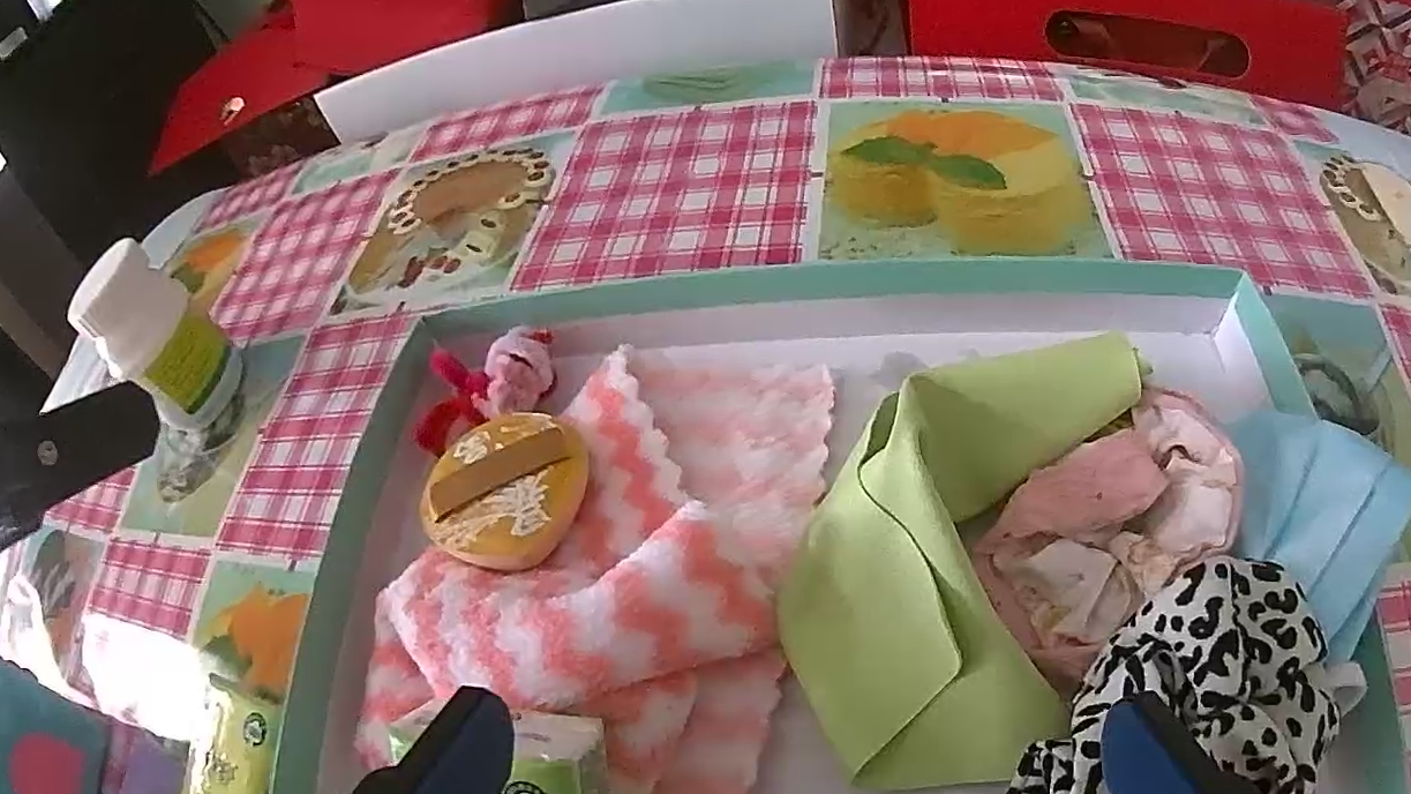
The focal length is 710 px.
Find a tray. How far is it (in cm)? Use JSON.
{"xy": [408, 411], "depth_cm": 22.3}
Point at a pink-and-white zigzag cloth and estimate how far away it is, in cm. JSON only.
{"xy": [662, 549], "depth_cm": 15.6}
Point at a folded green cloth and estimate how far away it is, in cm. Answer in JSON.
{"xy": [905, 584], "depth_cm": 14.9}
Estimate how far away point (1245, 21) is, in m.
0.33
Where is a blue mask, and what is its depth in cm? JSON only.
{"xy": [1331, 503], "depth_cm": 13.8}
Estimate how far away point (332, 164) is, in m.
0.37
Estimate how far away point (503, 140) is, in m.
0.34
